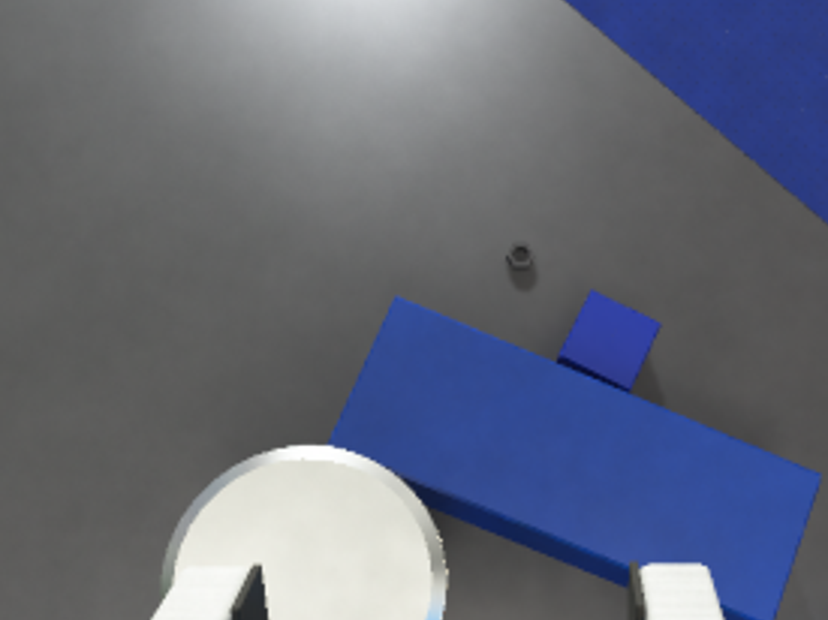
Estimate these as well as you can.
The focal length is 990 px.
The cube at (609, 341) lies ahead of the gripper tips, along the gripper axis, by 199 mm.
The forward distance from the fingertips along the approach axis to the block at (573, 461) is 144 mm.
The along-axis distance from the fingertips to the can works out to 73 mm.
The side of the gripper that the block at (573, 461) is on is the right.
Distance from the claw tips to point (13, 221) is estimated at 293 mm.
In the photo, the can is found to the left of the gripper.
Point (675, 555) lies ahead of the gripper tips, along the gripper axis, by 130 mm.
Point (377, 317) lies roughly 228 mm from the fingertips.
